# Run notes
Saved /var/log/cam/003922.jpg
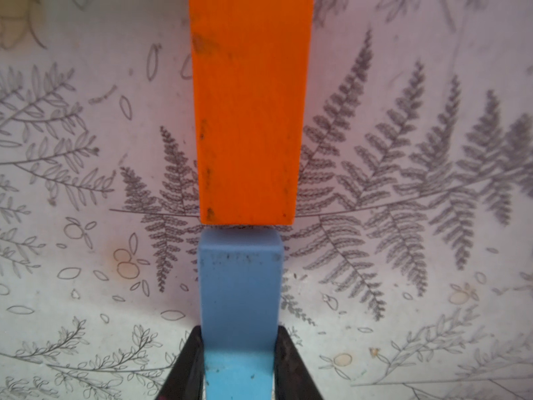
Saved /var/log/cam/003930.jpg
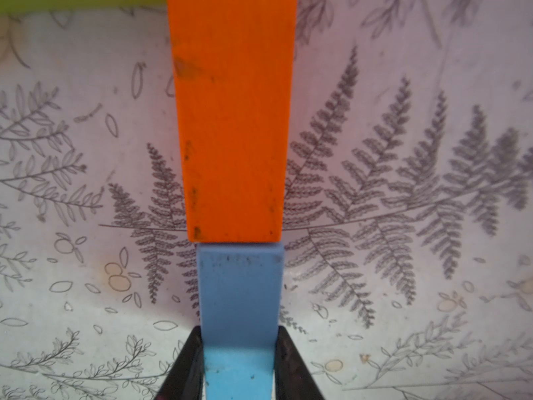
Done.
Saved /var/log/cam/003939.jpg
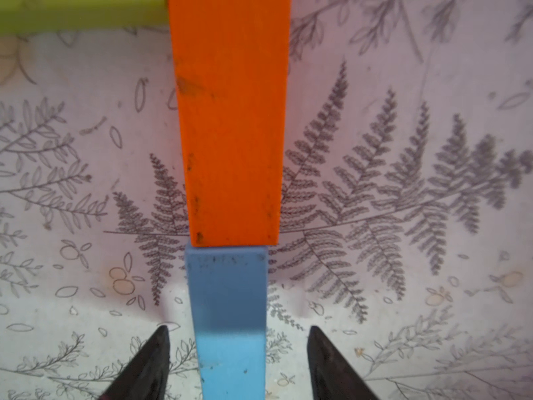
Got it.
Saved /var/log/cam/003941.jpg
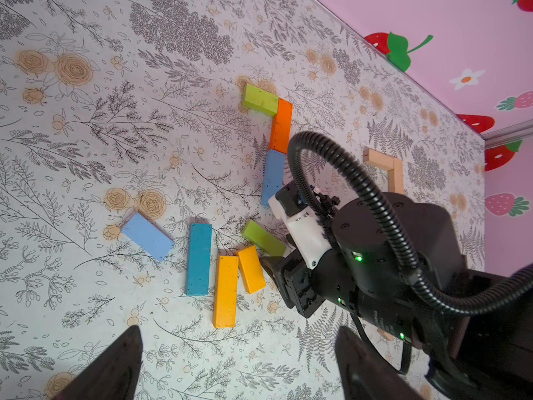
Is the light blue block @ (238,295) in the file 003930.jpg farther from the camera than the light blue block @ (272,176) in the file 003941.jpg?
no
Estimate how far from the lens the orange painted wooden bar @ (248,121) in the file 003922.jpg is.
5.8 centimetres
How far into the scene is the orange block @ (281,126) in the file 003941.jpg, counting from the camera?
38.4 centimetres
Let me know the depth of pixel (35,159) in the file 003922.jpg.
6.6 centimetres
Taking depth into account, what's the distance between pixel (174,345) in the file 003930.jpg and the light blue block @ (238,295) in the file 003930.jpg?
4.9 centimetres
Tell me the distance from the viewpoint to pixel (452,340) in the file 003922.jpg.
11.0 centimetres
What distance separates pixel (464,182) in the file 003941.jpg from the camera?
67.9 centimetres
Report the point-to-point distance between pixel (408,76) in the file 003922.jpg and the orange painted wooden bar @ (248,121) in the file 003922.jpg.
5.1 centimetres
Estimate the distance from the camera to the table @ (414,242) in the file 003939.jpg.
9.6 centimetres
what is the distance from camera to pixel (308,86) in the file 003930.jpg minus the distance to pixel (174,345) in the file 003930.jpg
-2.6 centimetres
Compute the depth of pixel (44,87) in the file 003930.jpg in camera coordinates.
5.9 centimetres
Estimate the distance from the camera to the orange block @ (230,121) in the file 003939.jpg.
5.8 centimetres
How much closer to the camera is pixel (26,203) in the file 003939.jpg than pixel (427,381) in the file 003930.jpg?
5.1 centimetres
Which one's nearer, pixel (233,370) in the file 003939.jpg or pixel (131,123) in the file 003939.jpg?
pixel (131,123) in the file 003939.jpg
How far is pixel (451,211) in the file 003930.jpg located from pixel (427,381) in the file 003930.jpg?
8.8 centimetres
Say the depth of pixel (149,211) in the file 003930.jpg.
7.4 centimetres
